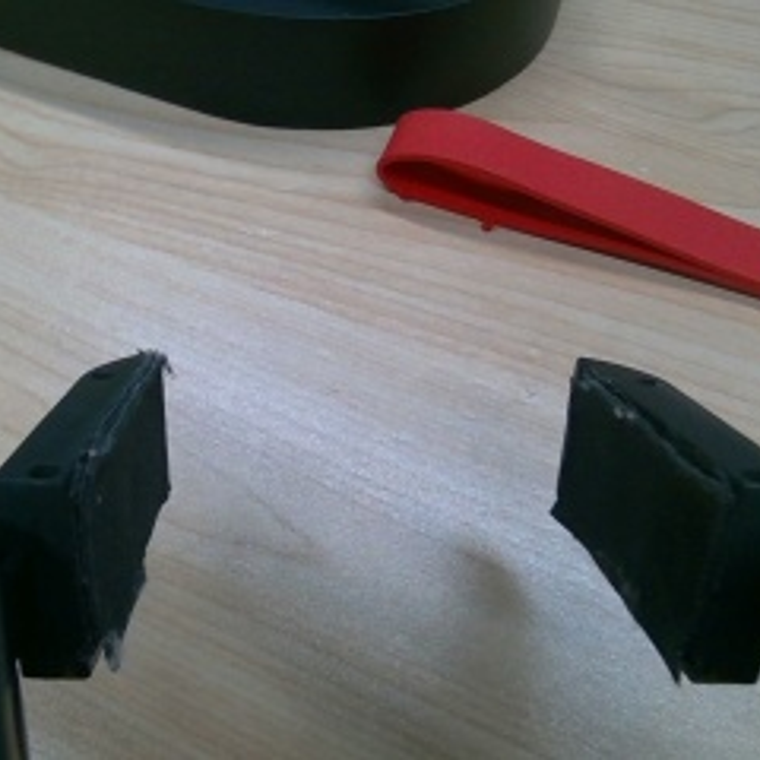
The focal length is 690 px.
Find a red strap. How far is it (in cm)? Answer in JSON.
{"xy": [460, 166], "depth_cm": 15.3}
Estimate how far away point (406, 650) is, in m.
0.110
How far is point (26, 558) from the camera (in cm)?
6.8
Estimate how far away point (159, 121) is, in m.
0.179
